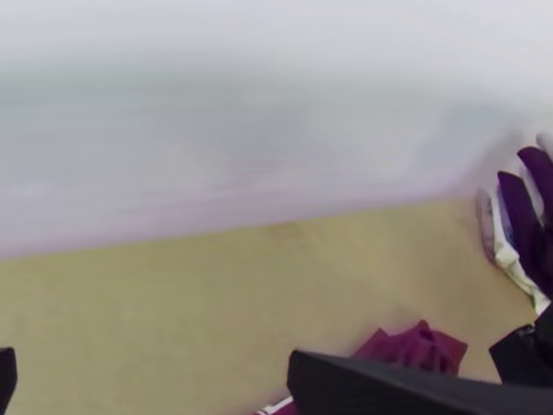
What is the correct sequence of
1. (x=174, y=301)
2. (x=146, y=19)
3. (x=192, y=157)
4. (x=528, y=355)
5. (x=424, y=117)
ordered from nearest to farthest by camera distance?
(x=528, y=355), (x=146, y=19), (x=174, y=301), (x=192, y=157), (x=424, y=117)

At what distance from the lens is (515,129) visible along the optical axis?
82.5 cm

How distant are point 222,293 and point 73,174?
19.6 cm

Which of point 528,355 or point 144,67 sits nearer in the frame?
point 528,355

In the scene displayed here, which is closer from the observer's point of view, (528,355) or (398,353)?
(528,355)

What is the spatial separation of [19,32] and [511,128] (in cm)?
83.5

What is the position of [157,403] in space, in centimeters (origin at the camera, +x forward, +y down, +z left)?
(34.2, 16.1, 9.2)

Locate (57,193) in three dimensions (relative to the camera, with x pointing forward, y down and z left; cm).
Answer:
(44.5, -1.7, 22.9)

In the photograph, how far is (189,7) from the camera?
366 mm

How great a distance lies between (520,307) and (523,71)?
38.0 cm

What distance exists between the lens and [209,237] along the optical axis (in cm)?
46.9

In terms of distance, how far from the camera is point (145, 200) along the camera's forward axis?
1.691ft

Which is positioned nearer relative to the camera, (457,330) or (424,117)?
(457,330)

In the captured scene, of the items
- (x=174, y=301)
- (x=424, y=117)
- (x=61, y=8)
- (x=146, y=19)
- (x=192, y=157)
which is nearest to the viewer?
(x=61, y=8)

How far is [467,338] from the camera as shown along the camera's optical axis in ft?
1.700

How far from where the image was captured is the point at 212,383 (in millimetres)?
372

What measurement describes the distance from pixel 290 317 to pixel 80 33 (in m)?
0.323

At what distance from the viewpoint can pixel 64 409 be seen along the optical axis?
0.309m

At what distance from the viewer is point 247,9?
1.299 ft

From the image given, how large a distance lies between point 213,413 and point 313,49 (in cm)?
36.7

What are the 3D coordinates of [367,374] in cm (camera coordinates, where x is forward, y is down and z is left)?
(7.8, 2.9, -1.7)

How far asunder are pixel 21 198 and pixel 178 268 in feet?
0.606

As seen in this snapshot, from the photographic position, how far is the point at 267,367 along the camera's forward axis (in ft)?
1.317
